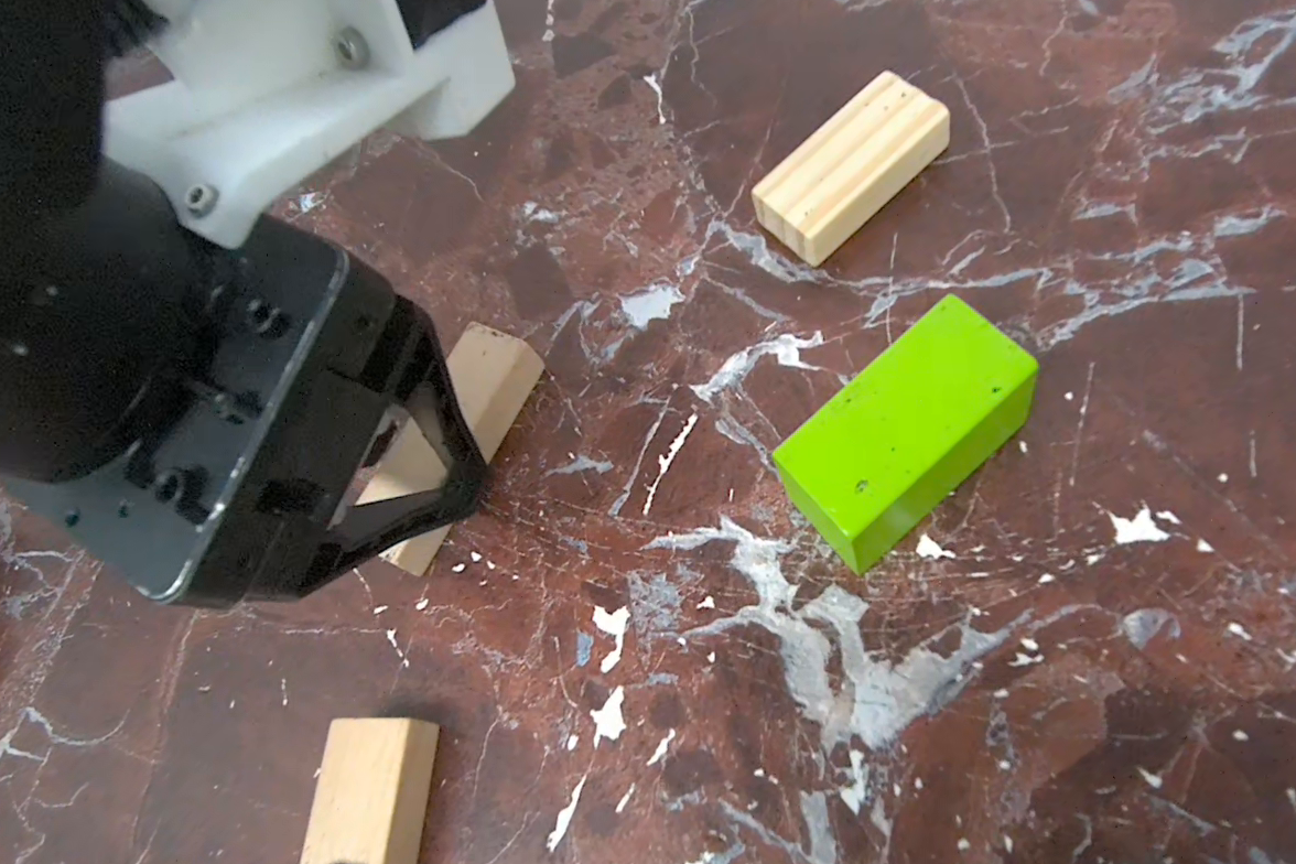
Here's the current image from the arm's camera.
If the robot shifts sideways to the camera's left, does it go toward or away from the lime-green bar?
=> away from
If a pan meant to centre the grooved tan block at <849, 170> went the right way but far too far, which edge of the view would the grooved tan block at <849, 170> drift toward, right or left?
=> left
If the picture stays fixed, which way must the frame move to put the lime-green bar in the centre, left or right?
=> right
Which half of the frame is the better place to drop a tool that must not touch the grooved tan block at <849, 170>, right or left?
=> left
